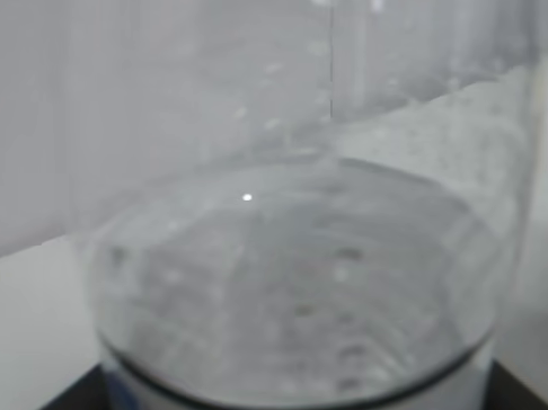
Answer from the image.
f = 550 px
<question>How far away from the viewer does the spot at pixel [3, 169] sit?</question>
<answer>In camera coordinates, the spot at pixel [3, 169] has a depth of 31.9 centimeters.</answer>
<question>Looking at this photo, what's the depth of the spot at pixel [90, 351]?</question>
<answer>In camera coordinates, the spot at pixel [90, 351] has a depth of 23.0 centimeters.</answer>
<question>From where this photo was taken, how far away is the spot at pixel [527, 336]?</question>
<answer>The distance from the camera to the spot at pixel [527, 336] comes out to 23.5 centimeters.</answer>
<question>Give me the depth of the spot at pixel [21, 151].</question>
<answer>From the viewpoint of this photo, the spot at pixel [21, 151] is 32.2 centimeters away.</answer>
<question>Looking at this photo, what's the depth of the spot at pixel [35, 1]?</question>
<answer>Looking through the camera, the spot at pixel [35, 1] is about 29.8 centimeters away.</answer>
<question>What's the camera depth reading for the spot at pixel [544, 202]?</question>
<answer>The distance from the camera to the spot at pixel [544, 202] is 35.0 centimeters.</answer>
